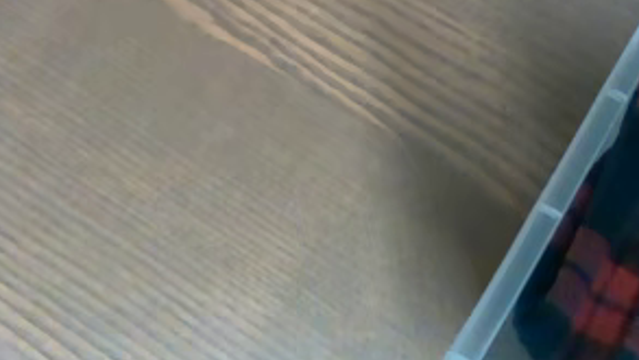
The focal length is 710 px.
(1) Let me know the depth of the spot at pixel 153,16.
Solution: 409 millimeters
(2) Estimate depth: the spot at pixel 101,101.
Solution: 394 millimeters
(3) How far does the camera sit from the spot at pixel 238,182?
Solution: 376 millimeters
(4) how far away is the spot at pixel 153,273 from the camera in this shot
Solution: 365 millimeters
(5) What's the depth of the spot at pixel 539,284 in this frame?
Solution: 222 millimeters
(6) What's the distance from my viewpoint to the spot at pixel 533,223?
Solution: 223 millimeters
